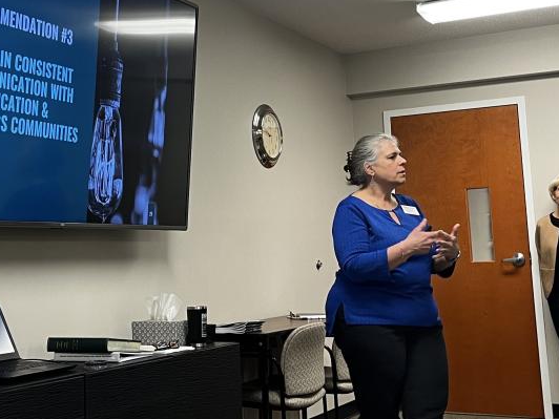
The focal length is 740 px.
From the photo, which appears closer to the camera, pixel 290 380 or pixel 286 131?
pixel 290 380

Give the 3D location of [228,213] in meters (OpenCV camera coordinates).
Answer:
(-0.29, 0.02, 4.29)

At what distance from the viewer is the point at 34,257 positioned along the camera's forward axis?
3.04 metres

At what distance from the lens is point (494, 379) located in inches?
206

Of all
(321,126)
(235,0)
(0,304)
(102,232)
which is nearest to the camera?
(0,304)

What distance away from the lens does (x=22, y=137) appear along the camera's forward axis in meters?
2.77

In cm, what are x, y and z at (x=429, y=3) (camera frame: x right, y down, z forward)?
(93, -128, 457)

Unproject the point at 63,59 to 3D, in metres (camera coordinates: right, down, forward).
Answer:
(-0.84, -0.59, 2.94)

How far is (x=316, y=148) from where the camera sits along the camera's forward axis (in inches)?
211

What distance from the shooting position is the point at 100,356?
2.75m

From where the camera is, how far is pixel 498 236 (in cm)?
530

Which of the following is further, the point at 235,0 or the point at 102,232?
the point at 235,0

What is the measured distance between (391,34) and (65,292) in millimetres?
3138

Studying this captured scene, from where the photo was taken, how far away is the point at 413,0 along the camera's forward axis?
15.0ft

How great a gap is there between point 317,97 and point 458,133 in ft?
3.59

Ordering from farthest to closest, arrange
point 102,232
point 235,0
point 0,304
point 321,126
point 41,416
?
1. point 321,126
2. point 235,0
3. point 102,232
4. point 0,304
5. point 41,416

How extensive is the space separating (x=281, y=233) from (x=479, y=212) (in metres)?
1.59

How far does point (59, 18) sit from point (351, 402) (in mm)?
3547

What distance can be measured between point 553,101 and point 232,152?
2438mm

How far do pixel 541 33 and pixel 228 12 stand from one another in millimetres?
2288

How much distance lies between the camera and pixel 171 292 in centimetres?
380

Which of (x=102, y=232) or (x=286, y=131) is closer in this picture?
(x=102, y=232)

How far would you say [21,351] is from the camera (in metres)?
2.92
